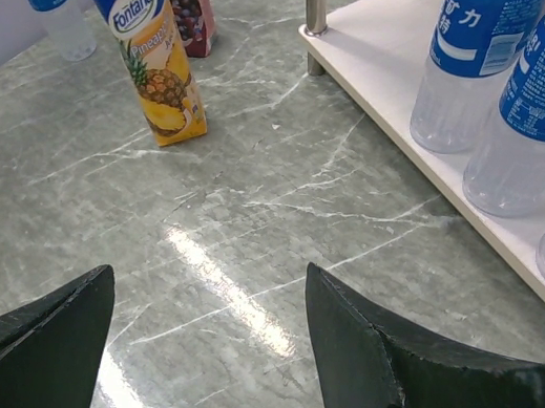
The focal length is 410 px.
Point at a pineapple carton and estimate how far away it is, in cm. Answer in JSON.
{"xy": [133, 2], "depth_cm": 39.8}
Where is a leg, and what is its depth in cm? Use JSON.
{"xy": [315, 5], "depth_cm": 49.4}
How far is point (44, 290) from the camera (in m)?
0.484
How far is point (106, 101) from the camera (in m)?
0.640
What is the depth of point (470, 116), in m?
0.357
